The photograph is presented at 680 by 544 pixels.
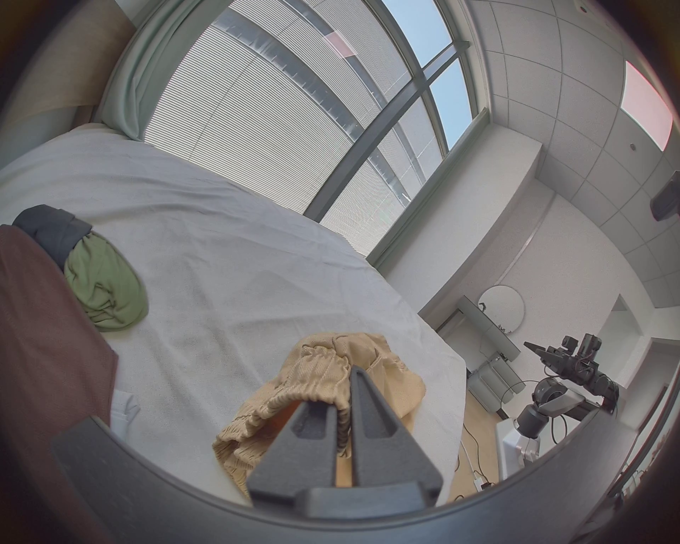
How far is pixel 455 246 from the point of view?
5.984 feet

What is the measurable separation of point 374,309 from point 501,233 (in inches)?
101.03

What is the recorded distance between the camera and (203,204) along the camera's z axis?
1.526 ft

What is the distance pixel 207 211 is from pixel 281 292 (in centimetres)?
34.2

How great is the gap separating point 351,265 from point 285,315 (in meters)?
0.722

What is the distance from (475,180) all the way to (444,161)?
44.3 centimetres

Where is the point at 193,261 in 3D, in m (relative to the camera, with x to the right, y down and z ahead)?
(-0.272, -0.020, 0.287)

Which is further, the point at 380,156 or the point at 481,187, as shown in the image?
the point at 481,187

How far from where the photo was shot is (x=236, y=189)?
32.30 inches

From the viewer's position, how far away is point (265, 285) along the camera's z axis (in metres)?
0.389

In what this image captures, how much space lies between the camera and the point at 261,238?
56.1 cm

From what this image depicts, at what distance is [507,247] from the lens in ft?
6.396

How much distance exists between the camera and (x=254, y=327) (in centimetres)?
27.9

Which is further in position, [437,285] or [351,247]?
[437,285]

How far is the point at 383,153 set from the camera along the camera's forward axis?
4.692ft

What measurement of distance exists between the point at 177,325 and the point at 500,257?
3.021 metres

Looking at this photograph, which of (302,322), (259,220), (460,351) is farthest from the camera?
(460,351)

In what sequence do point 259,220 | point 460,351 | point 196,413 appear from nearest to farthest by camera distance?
point 196,413 → point 259,220 → point 460,351

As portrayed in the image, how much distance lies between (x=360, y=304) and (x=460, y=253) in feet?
5.631

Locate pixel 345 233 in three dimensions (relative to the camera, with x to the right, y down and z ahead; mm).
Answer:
(65, -386, 1823)

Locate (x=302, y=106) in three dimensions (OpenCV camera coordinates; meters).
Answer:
(-0.236, -1.075, 0.929)

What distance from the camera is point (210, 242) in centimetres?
36.2

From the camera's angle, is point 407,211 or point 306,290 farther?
point 407,211
